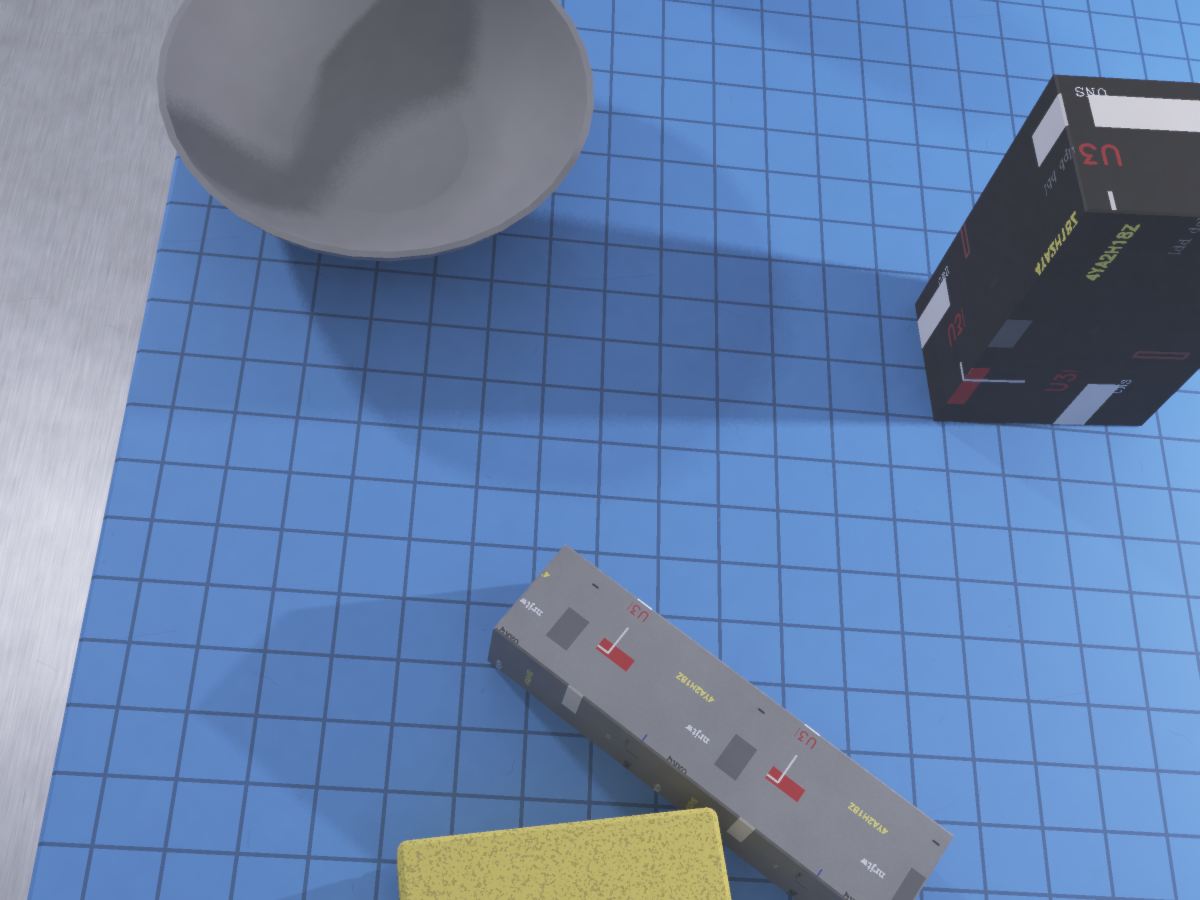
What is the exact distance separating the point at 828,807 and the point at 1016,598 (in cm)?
14.2

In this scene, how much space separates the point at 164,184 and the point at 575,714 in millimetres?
1217

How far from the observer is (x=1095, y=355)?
0.57 metres

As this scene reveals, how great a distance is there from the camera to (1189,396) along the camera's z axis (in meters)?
0.65

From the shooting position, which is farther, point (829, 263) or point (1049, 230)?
point (829, 263)

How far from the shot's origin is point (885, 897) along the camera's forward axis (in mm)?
491

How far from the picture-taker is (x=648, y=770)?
52.2 cm

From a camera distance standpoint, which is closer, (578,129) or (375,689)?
(375,689)

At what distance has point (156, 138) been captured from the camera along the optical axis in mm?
1605

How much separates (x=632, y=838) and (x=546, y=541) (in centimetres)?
13.4

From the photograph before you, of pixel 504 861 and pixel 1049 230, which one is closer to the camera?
pixel 504 861

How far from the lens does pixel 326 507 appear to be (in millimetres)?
569

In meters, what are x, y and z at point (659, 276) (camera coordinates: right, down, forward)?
(0.027, -0.078, 0.639)

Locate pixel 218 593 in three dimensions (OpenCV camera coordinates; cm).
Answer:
(-14.6, 5.5, 54.8)

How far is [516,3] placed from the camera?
65.3cm

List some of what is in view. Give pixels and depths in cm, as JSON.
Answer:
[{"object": "bowl", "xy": [376, 116], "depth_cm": 65.3}]

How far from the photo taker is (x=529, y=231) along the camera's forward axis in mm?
641

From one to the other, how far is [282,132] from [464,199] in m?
0.09
